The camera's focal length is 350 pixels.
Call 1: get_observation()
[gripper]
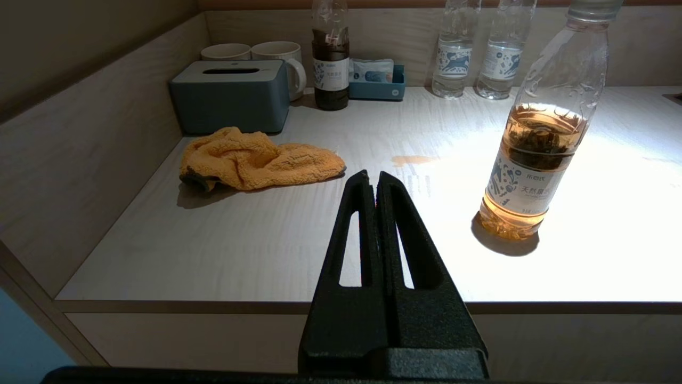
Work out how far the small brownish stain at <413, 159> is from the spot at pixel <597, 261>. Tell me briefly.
I get 251 millimetres.
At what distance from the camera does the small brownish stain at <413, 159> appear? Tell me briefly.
Roughly 508 millimetres.
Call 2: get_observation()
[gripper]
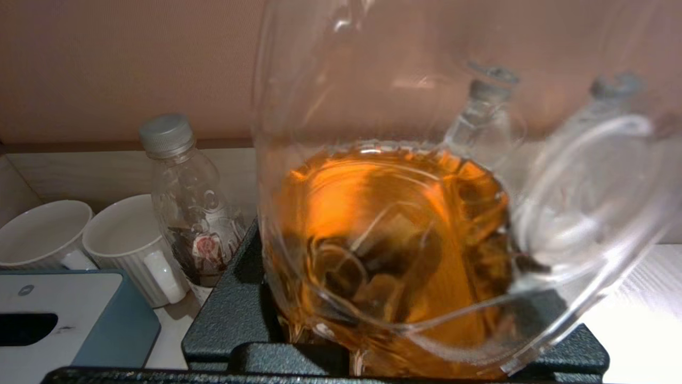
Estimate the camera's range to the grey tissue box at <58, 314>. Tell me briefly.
Looks like 284 millimetres.
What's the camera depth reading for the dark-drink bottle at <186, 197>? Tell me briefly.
The camera is 260 millimetres from the dark-drink bottle at <186, 197>.
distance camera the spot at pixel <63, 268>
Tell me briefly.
Close to 342 millimetres.
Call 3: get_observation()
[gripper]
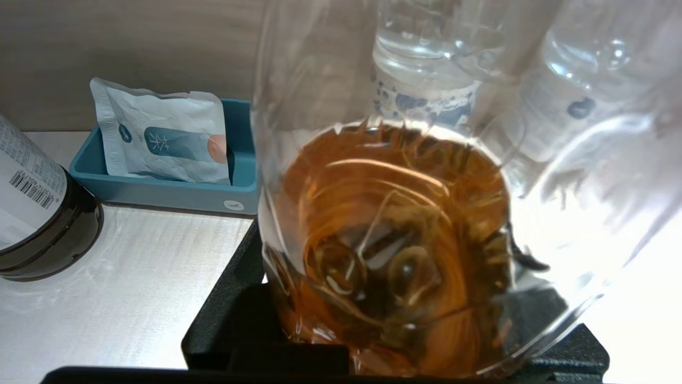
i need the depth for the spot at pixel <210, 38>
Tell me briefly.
Around 214 millimetres.
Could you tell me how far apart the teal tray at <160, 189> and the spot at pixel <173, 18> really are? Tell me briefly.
The distance is about 101 millimetres.
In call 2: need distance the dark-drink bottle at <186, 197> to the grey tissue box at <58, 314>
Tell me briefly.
Estimated: 154 millimetres.
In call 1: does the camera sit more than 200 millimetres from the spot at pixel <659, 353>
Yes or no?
yes
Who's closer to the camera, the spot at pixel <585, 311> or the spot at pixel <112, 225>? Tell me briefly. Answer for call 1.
The spot at pixel <585, 311> is closer.
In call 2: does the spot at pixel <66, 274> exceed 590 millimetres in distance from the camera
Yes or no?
no
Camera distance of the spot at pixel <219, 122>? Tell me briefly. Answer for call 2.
365 millimetres or so.
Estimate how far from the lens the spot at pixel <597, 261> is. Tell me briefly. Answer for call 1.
It's roughly 353 millimetres from the lens.
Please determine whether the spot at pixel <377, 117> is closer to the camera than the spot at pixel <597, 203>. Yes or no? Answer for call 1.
no
